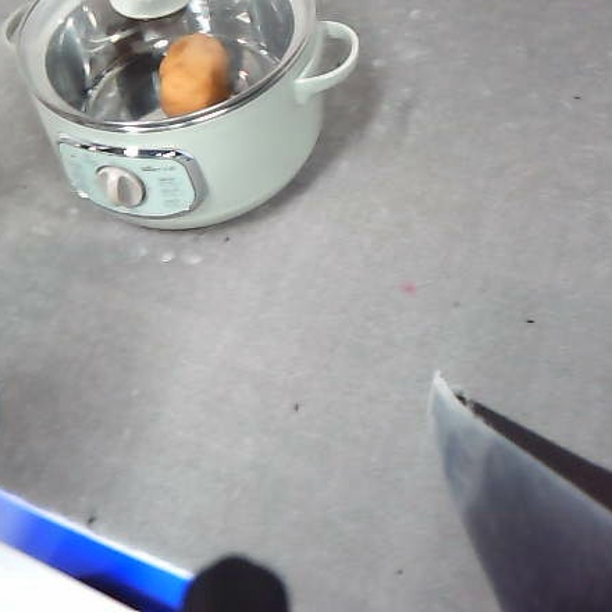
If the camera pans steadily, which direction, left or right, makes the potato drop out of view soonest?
right
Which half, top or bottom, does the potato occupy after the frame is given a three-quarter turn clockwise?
bottom
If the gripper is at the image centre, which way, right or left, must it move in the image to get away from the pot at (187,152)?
right
